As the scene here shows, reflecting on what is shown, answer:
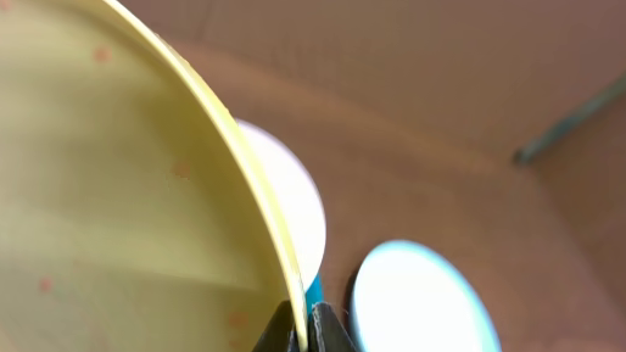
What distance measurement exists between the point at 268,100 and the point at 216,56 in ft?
0.302

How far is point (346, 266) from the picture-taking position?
0.415 meters

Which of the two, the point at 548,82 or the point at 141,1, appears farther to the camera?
the point at 548,82

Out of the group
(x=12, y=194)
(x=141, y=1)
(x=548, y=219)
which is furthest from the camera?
(x=548, y=219)

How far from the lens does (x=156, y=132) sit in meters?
0.113

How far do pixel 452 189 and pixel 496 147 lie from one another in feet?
0.703

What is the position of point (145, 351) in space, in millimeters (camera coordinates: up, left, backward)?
(-57, 55, -127)

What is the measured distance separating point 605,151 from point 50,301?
0.842m

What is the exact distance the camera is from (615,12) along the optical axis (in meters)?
0.565

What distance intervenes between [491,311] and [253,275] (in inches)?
18.50

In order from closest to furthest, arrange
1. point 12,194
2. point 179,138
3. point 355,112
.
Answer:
point 179,138, point 12,194, point 355,112

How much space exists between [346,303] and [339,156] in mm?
210

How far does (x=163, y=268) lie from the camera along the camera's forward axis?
121mm

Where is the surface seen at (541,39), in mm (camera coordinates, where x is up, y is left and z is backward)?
(200, -335, -585)

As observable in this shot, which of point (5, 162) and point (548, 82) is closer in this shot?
point (5, 162)

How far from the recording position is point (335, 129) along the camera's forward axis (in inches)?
22.25

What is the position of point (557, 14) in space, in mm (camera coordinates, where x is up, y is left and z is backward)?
(226, -340, -555)

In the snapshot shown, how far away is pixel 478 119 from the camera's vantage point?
707 mm

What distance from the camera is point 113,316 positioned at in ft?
0.423

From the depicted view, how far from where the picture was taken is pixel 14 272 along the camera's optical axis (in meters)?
0.136

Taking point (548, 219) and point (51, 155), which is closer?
point (51, 155)

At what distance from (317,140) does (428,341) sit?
0.272m

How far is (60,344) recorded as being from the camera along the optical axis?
0.137m
